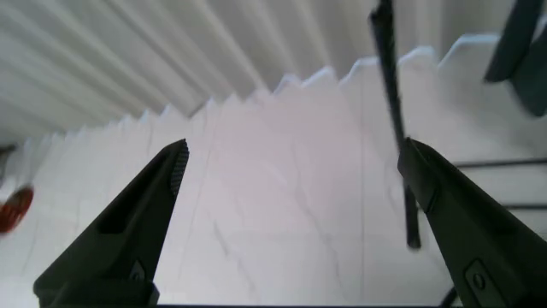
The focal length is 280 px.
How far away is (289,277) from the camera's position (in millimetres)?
1032

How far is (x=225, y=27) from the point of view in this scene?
1173 millimetres

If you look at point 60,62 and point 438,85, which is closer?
point 438,85

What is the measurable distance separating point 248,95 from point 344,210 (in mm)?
833

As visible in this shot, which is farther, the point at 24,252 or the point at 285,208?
the point at 24,252

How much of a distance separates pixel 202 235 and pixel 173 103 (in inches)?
31.66

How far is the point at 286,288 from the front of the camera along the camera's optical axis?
101.7 cm

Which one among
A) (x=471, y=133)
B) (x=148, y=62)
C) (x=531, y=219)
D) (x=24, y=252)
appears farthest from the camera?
(x=24, y=252)

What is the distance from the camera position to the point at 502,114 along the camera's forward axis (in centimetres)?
96.1

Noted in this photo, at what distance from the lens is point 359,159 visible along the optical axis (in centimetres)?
111.6

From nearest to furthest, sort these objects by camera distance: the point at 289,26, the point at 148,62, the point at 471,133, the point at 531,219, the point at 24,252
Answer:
the point at 531,219, the point at 471,133, the point at 289,26, the point at 148,62, the point at 24,252

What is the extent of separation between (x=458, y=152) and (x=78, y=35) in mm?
1752

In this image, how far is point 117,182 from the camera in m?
1.738

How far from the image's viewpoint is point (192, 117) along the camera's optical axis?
1695mm

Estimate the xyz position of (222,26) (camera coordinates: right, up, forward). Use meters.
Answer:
(-0.205, 0.536, 1.164)

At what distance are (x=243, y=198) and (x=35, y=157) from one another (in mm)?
2201

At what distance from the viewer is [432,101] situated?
1.093m

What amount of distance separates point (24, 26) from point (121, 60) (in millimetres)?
460

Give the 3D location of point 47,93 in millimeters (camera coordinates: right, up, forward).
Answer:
(-1459, 393, 1793)

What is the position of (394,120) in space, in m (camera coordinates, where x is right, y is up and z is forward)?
(0.266, 0.074, 0.603)

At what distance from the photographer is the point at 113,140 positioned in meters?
1.961

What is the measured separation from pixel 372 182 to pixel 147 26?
1.148 m

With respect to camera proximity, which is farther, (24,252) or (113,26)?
(24,252)
